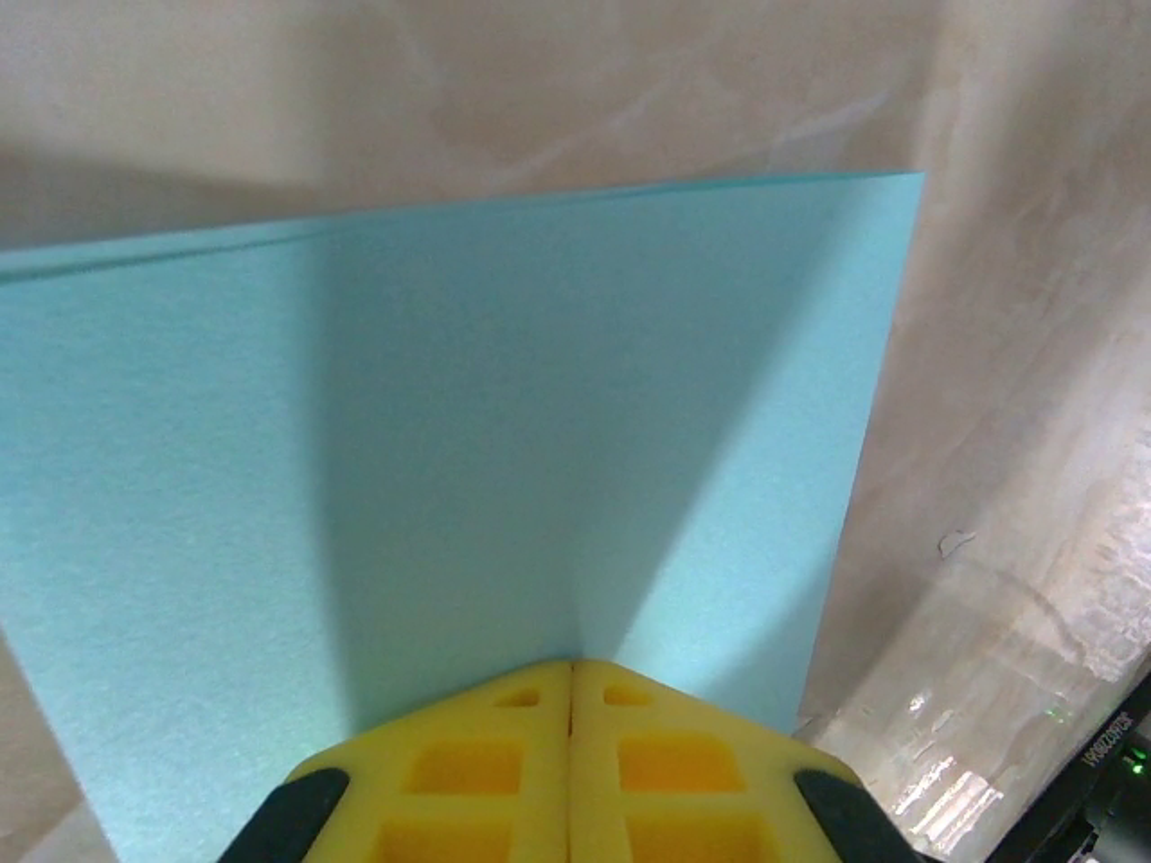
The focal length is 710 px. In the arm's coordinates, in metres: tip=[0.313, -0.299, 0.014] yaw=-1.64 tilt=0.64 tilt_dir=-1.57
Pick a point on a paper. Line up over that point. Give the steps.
Paper: at (337, 471)
Going straight down, the gripper lands at: (568, 694)
Error right in the picture ≈ -0.027 m
Error up in the picture ≈ 0.041 m
Picture right, in the arm's axes = (cos(yaw), sin(yaw)) = (cos(-1.64), sin(-1.64)) = (-0.069, -0.998)
Picture up, in the arm's axes = (-sin(yaw), cos(yaw)) = (0.998, -0.069)
Move = error right · picture right + error up · picture up = -0.027 · (-0.069, -0.998) + 0.041 · (0.998, -0.069) = (0.043, 0.024) m
New position = tip + move = (0.313, -0.299) + (0.043, 0.024) = (0.356, -0.275) m
Length of the move = √(0.043² + 0.024²) = 0.049 m
Already lined up (within 0.02 m)? 0.049 ≥ 0.02, so no
